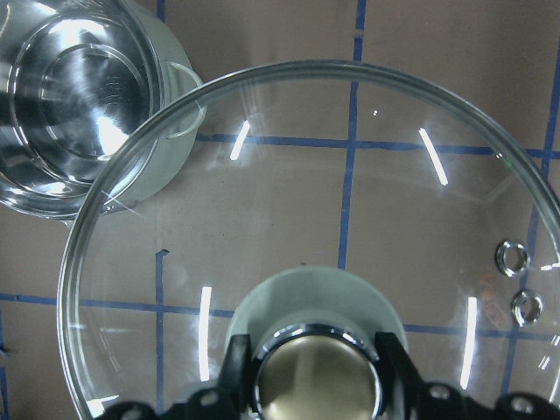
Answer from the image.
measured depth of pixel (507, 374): 0.533 m
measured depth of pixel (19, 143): 0.464 m
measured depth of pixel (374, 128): 0.493 m
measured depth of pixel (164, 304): 0.556 m
